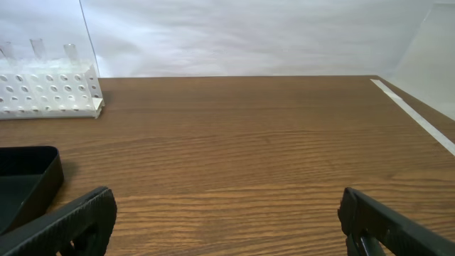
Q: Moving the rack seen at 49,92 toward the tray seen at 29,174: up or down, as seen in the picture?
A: Down.
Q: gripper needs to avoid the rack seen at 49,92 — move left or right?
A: Right.
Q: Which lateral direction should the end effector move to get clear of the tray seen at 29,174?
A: Right.
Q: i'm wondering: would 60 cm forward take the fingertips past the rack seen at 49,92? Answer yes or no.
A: Yes.
